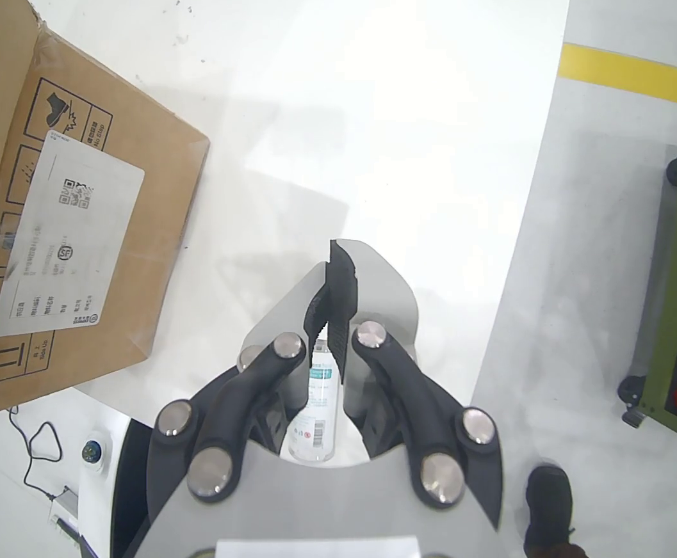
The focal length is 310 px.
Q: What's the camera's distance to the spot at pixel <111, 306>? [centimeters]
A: 24.4cm
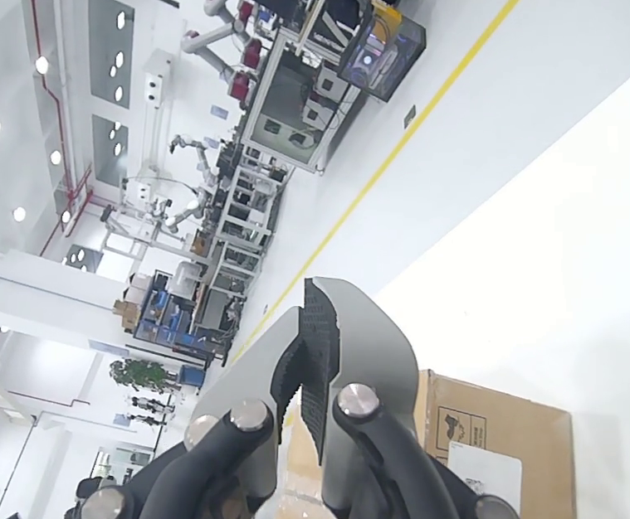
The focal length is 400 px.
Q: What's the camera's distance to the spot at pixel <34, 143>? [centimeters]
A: 648.3cm
